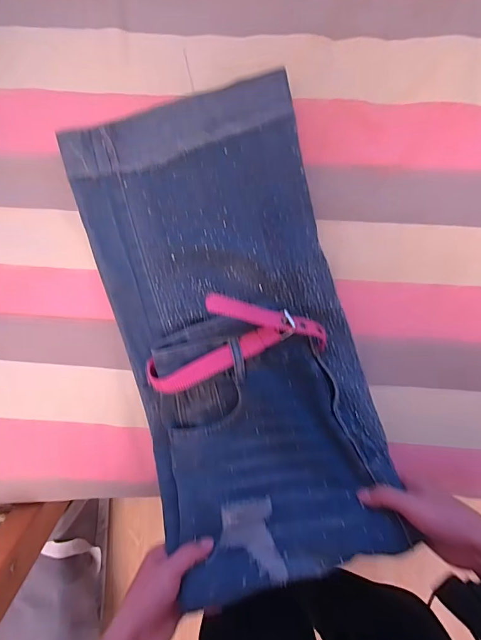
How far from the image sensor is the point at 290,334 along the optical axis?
496 millimetres

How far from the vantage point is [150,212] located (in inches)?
20.64

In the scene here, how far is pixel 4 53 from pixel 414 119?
553 mm

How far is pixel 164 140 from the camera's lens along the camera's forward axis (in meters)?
0.506

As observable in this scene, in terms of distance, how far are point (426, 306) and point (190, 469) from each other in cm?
41.7

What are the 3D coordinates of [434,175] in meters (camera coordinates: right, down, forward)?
(0.267, -0.201, 0.578)

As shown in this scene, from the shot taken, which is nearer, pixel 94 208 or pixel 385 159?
pixel 94 208

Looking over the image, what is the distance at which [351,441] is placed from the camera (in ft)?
1.594

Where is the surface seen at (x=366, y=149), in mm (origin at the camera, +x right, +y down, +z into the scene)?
(176, -245, 584)

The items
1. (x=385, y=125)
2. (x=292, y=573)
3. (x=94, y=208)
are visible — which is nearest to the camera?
(x=292, y=573)

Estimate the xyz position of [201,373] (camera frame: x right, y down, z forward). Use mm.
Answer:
(-52, 68, 491)

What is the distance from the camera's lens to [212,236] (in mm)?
533

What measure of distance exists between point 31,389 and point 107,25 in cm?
50.8

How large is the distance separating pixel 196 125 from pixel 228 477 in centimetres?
45.0

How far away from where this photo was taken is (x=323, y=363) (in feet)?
1.700

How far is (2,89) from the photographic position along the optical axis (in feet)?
1.657

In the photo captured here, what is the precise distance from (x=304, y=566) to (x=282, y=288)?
0.332 metres

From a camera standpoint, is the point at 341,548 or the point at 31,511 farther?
the point at 31,511

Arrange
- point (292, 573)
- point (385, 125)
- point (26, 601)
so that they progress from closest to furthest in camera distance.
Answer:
1. point (292, 573)
2. point (385, 125)
3. point (26, 601)

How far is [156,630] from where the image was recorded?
388 millimetres

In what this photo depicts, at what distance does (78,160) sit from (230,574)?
0.520 m

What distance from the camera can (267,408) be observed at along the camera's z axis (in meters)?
0.507

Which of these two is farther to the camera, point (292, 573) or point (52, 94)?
point (52, 94)
